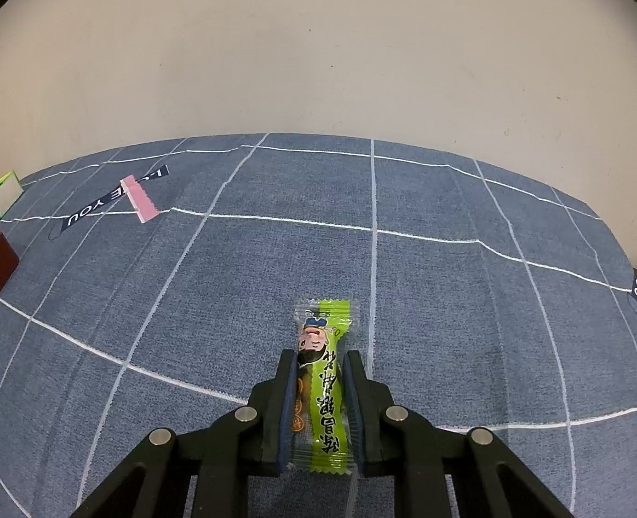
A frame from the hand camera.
please estimate depth for the surface at x=93, y=303
=> 14.5 cm
Give the depth of the surface at x=478, y=109 relative to the camera.
=> 25.5 cm
The surface at x=93, y=303 is how far from the surface at x=478, y=109?
=> 40.5 cm
Compute the depth of the surface at x=379, y=137 in camera coordinates.
=> 30.8 cm
The surface at x=509, y=142 — depth?
=> 26.7 cm
How far back from the surface at x=227, y=493 is the surface at x=379, y=261 along the optical axis?
=> 12.7 cm
Depth reading at the surface at x=259, y=340?
=> 13.2 cm
In three-dimensional space, how far apart are the surface at x=379, y=137 and the surface at x=509, y=142?
=> 16.5 cm
